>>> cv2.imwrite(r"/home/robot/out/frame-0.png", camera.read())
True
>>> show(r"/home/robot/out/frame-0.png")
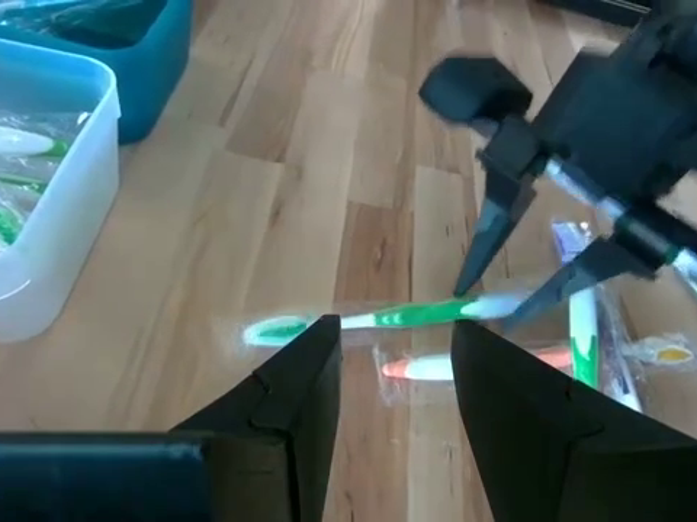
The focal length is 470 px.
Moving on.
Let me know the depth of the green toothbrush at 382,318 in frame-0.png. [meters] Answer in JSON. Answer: {"estimate_m": 0.255}
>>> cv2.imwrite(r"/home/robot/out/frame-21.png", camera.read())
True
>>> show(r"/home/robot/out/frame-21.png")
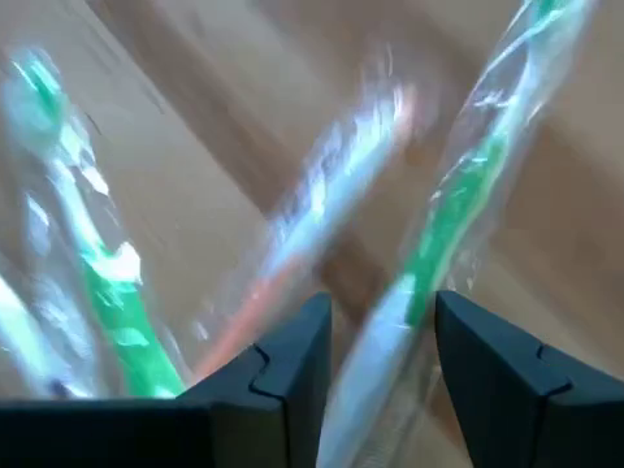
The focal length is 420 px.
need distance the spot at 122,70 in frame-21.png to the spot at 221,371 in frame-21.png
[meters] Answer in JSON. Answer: {"estimate_m": 0.122}
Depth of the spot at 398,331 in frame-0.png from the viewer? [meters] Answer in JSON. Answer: {"estimate_m": 0.255}
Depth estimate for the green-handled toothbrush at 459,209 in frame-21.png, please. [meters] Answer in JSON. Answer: {"estimate_m": 0.116}
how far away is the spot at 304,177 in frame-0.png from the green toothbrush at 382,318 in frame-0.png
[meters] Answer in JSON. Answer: {"estimate_m": 0.113}
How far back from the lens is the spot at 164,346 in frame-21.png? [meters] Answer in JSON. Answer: {"estimate_m": 0.119}
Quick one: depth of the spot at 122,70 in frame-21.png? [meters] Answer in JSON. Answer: {"estimate_m": 0.148}
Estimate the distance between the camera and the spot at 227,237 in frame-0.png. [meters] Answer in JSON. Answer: {"estimate_m": 0.268}
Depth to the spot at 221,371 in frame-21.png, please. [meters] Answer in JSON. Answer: {"estimate_m": 0.066}
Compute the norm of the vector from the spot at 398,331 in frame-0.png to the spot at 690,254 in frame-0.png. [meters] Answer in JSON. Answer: {"estimate_m": 0.139}
